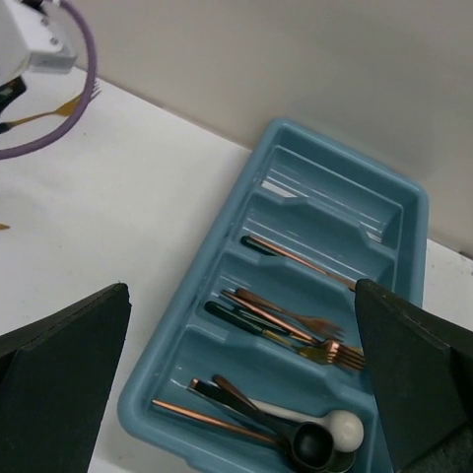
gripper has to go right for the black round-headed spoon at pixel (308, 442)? Yep
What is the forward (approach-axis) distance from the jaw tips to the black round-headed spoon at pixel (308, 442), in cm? Around 2.1 centimeters to go.
